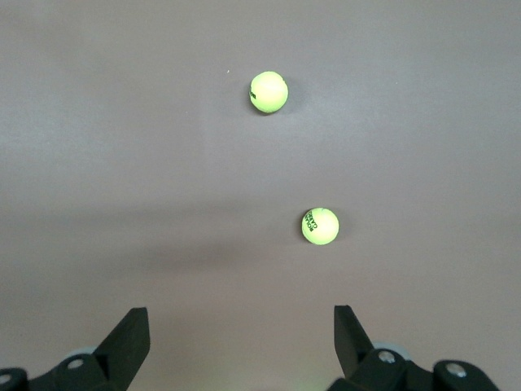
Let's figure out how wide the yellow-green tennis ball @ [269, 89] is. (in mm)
~65 millimetres.

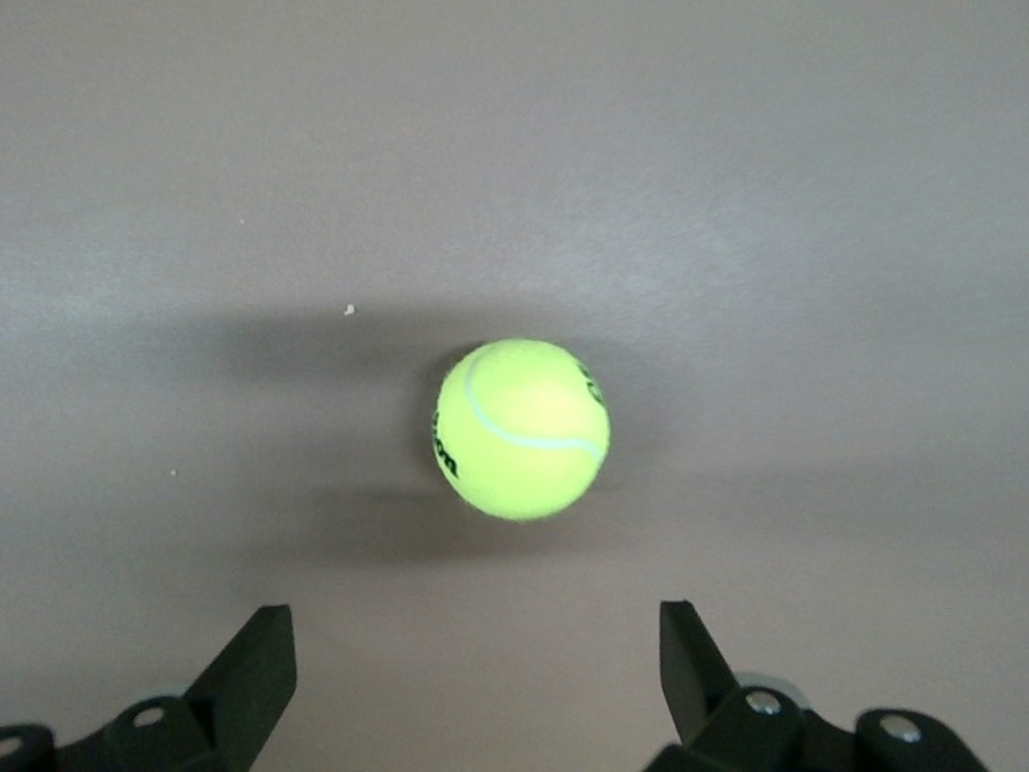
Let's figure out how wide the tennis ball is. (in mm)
~65 millimetres.

